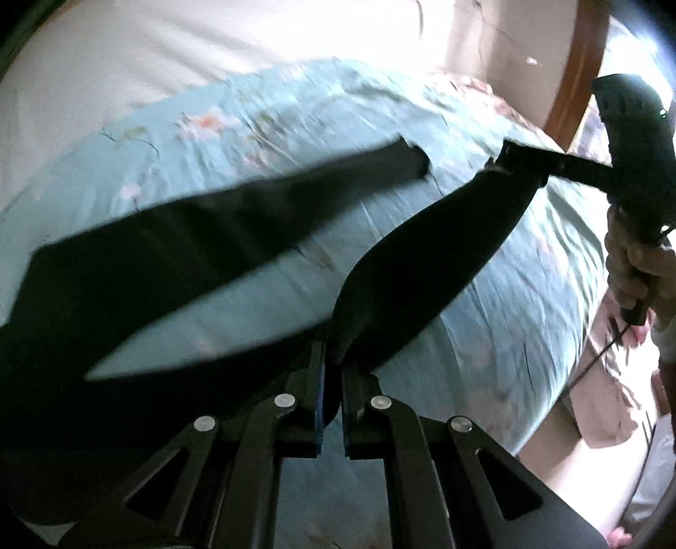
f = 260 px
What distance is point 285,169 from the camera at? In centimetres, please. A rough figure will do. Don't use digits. twenty-eight centimetres
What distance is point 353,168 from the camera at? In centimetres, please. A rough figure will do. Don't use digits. twenty-two centimetres
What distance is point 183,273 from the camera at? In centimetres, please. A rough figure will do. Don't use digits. nineteen centimetres
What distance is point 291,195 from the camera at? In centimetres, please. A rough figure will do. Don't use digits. twenty-two centimetres
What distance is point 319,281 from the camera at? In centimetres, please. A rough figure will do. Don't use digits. twenty centimetres
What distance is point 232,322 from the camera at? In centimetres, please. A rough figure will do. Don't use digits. eighteen centimetres
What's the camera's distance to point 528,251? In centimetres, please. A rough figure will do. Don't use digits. twenty-one centimetres
